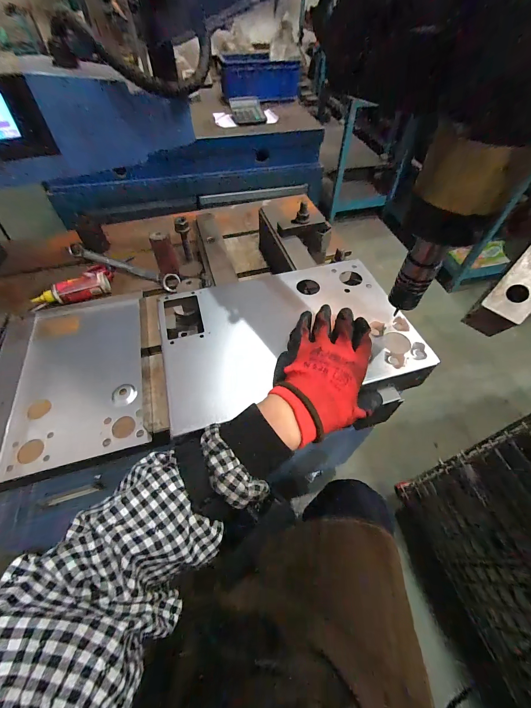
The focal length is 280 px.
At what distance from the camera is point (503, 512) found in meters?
0.607

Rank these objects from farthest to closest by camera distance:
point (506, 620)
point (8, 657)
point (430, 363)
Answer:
point (506, 620), point (430, 363), point (8, 657)

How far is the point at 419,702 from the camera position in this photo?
0.345m

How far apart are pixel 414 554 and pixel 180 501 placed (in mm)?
1095

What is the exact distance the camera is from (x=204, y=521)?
0.735 ft

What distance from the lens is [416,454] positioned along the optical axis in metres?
1.104

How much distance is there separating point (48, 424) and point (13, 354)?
15.2 cm

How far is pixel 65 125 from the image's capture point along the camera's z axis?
19.08 inches

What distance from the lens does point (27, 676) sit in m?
0.146

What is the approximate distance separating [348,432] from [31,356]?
0.787m

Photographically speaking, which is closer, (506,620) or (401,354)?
(401,354)

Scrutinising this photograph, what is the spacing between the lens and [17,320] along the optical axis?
1.587 ft

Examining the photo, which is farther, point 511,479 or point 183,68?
point 511,479

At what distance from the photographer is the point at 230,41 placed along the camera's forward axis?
63.36 inches

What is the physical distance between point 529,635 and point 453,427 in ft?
2.348

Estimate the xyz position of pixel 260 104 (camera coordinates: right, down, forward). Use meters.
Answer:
(-0.021, -0.951, 1.069)

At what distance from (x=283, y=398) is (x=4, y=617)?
22.0cm

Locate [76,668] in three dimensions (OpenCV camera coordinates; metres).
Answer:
(-0.103, 0.171, 0.153)

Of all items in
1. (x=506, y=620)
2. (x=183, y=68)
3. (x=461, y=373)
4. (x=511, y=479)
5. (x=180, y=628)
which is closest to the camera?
(x=180, y=628)

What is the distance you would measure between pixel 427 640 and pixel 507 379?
3.672 feet

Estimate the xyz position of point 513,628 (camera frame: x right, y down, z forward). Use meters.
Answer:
(0.577, 0.640, 0.655)

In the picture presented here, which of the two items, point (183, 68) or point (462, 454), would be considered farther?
point (462, 454)

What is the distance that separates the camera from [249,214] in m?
0.755
